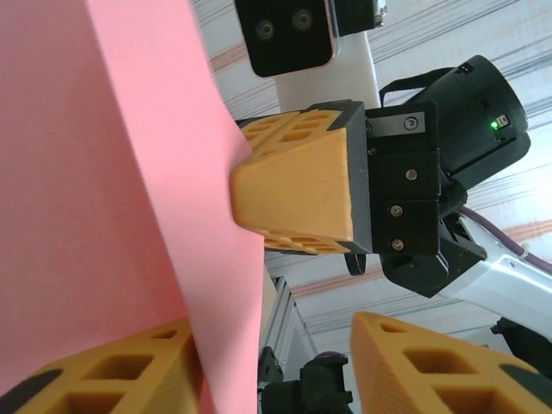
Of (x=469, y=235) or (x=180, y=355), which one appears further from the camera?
(x=469, y=235)

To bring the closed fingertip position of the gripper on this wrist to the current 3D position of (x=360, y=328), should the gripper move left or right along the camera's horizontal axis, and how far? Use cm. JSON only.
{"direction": "right", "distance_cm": 2.0}

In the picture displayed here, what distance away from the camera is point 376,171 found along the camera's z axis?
14.9 cm

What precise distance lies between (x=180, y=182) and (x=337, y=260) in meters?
0.694

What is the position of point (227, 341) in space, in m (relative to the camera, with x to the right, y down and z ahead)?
(-0.012, 0.037, 0.090)

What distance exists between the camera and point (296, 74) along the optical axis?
16.7 centimetres

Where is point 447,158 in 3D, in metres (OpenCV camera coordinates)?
(0.111, -0.030, 0.212)

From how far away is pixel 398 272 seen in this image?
9.92 inches

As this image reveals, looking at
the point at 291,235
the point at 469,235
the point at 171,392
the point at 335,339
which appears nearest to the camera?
the point at 171,392

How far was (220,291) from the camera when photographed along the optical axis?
0.282ft

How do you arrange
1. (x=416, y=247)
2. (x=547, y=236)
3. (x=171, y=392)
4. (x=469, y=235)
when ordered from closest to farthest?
(x=171, y=392) < (x=416, y=247) < (x=469, y=235) < (x=547, y=236)

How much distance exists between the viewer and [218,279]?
0.085m

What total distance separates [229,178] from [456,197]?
0.199 meters

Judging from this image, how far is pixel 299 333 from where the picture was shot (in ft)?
2.475

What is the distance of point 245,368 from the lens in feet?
0.335

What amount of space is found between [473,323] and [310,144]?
30.60 inches

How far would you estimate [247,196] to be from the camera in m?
0.091

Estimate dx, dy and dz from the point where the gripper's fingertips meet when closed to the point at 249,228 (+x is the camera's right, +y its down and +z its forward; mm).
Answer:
(-7, -27, 2)

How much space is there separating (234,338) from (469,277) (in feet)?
0.817

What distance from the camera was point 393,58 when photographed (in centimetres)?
57.8

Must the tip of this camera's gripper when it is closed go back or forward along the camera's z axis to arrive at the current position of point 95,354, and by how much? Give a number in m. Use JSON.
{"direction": "back", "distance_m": 0.024}

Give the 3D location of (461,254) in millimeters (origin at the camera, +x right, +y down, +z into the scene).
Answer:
(143, 38, 253)

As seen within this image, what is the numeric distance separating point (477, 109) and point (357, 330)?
174 mm

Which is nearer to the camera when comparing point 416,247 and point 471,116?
point 416,247

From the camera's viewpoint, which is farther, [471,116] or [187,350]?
[471,116]

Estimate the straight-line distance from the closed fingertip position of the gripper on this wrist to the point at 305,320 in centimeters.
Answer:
75.1

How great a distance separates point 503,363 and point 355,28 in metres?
0.138
